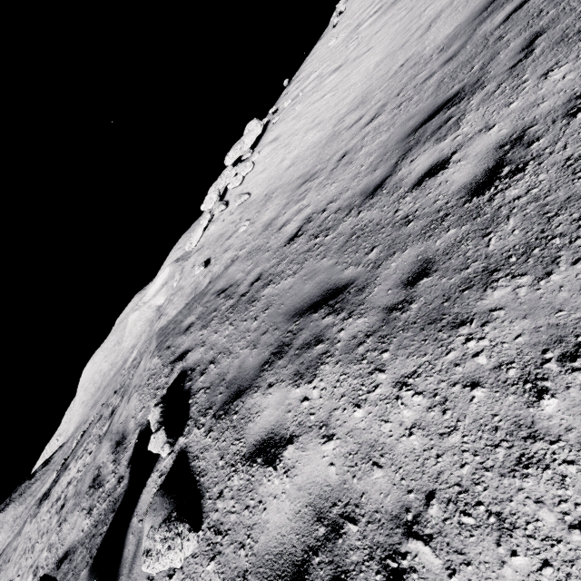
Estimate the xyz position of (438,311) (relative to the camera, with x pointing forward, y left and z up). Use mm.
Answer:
(2471, -1262, -181)

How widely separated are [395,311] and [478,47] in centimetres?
605

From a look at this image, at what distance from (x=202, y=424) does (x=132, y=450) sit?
2.65m

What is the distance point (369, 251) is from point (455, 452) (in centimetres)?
271

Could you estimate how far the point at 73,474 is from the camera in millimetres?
17344

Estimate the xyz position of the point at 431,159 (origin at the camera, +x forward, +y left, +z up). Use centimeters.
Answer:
(430, -209, 194)

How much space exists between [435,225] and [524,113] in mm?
1635

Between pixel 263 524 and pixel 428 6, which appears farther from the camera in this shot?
pixel 428 6

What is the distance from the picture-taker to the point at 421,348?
2346mm

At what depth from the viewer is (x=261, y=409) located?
3.34m

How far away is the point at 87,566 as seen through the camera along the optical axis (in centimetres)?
398

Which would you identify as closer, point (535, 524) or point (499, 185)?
point (535, 524)

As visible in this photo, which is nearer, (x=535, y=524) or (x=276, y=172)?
(x=535, y=524)

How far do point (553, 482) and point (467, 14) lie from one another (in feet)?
33.9

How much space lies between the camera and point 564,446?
57.2 inches

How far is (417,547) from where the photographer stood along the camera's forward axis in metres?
1.63

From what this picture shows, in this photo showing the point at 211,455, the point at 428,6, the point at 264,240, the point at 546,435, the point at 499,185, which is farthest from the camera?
the point at 428,6

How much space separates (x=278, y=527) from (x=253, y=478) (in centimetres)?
56

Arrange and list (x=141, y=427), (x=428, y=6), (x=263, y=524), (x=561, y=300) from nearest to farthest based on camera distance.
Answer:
(x=561, y=300) < (x=263, y=524) < (x=141, y=427) < (x=428, y=6)

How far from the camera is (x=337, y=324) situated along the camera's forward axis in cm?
339

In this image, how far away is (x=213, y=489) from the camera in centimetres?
312

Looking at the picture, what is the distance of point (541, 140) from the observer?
292 centimetres

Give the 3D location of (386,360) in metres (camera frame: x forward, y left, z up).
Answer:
(2.52, -0.83, -0.61)
